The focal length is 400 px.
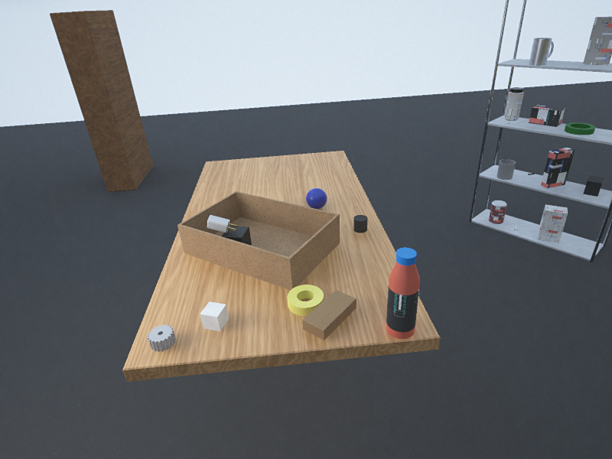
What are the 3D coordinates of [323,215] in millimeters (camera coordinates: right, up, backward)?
(39, 32, -909)

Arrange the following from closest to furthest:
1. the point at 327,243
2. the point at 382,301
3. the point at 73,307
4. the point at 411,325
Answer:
the point at 411,325 → the point at 382,301 → the point at 327,243 → the point at 73,307

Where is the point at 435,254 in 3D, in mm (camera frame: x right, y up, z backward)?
(630, -121, -1945)

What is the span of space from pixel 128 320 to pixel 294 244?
106.5 centimetres

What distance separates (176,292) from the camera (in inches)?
31.40

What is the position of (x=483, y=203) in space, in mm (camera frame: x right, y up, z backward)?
(1057, 158, -2388)

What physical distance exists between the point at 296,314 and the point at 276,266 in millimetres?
105

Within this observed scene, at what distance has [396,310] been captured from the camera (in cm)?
63.1

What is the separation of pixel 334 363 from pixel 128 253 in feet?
4.29

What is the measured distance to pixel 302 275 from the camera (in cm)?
80.2

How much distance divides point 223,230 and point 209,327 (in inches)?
9.91

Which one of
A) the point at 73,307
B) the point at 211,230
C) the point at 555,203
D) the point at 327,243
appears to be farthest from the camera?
the point at 555,203

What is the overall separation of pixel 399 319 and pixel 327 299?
139 millimetres

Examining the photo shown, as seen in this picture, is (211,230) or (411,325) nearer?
(411,325)

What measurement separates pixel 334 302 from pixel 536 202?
83.66 inches

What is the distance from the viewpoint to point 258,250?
78.0 centimetres

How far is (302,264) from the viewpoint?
792mm

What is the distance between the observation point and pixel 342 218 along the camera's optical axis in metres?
1.03

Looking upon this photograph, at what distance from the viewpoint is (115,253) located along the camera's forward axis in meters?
2.12

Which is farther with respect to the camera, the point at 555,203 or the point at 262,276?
the point at 555,203

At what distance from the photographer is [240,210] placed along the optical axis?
1.05 m

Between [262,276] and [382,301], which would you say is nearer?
[382,301]

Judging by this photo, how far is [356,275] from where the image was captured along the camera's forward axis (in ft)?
2.67
